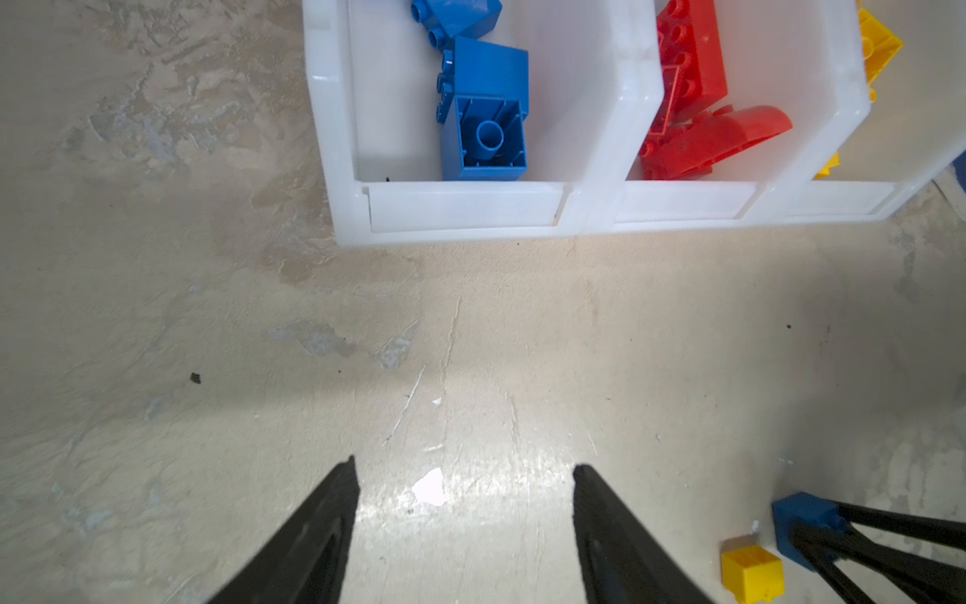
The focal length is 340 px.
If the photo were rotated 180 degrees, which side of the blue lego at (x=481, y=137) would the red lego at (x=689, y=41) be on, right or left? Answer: left
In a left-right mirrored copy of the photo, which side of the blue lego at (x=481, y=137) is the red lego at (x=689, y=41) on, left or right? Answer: left
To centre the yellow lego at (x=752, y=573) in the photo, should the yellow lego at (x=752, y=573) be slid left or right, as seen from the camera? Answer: left
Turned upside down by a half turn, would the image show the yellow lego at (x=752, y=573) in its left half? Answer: yes
